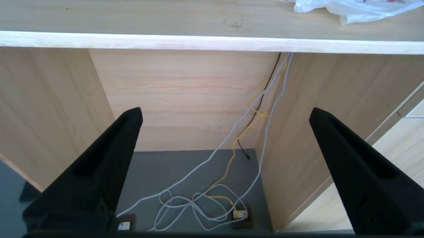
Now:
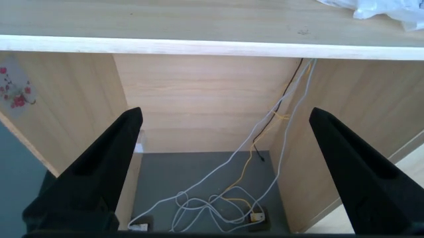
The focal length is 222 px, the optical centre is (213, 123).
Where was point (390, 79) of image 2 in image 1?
[354, 75]
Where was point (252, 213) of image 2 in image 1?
[235, 211]
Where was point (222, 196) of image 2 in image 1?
[205, 194]
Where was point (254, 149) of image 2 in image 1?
[239, 147]
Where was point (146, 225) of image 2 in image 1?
[128, 223]
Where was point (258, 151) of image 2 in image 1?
[243, 149]
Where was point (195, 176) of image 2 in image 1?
[179, 174]
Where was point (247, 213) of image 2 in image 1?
[230, 211]
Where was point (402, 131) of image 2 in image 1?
[364, 126]
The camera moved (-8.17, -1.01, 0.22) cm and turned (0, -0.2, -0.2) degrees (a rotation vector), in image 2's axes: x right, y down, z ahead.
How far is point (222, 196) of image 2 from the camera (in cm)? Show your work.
Same point in image 1: (205, 194)
Lens distortion: small
Corrected for the turn = (205, 194) rotated by (0, 0.2, 0.2) degrees = (206, 194)
Disparity in x = 206 - 222 = -16 px
Pixels from centre = 206 - 213 = -7 px
Depth = (focal length * move right - pixels from centre * move ahead) / disparity = (222 * (-8.17) - (-7) * 0.22) / (-16) = (-1813.74 - (-1.54)) / (-16) = -1812.2 / (-16) = 113.3 cm
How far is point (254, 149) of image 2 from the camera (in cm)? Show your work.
Same point in image 1: (239, 147)
Lens distortion: small
Corrected for the turn = (239, 147) rotated by (0, 0.2, 0.2) degrees = (240, 147)
Disparity in x = 240 - 254 = -14 px
Pixels from centre = 240 - 213 = 27 px
Depth = (focal length * move right - pixels from centre * move ahead) / disparity = (222 * (-8.17) - 27 * 0.22) / (-14) = (-1813.74 - 5.94) / (-14) = -1819.68 / (-14) = 130.0 cm
